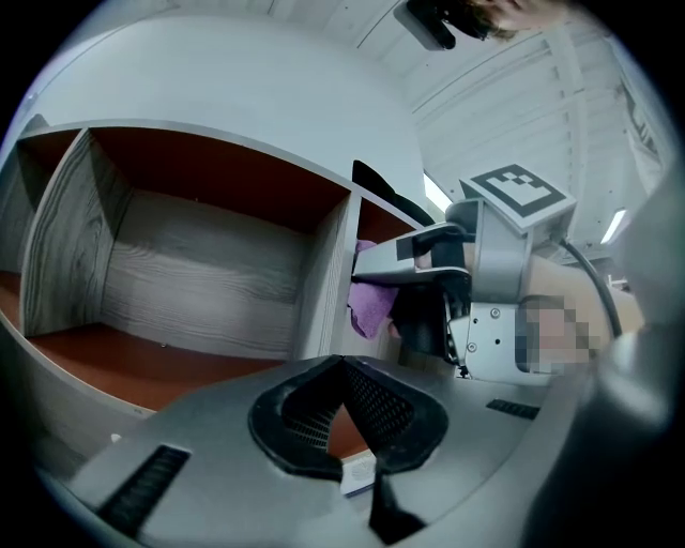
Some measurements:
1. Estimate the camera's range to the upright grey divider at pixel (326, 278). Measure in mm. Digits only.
152
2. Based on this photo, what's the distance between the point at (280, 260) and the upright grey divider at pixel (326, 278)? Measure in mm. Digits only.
118
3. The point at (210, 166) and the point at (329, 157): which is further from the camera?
point at (329, 157)
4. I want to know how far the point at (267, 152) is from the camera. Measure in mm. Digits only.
107
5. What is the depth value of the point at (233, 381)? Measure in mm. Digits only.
63
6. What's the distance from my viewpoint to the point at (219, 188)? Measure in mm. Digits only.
152
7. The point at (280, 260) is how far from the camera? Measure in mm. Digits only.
236
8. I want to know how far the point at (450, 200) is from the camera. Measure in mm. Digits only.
1584
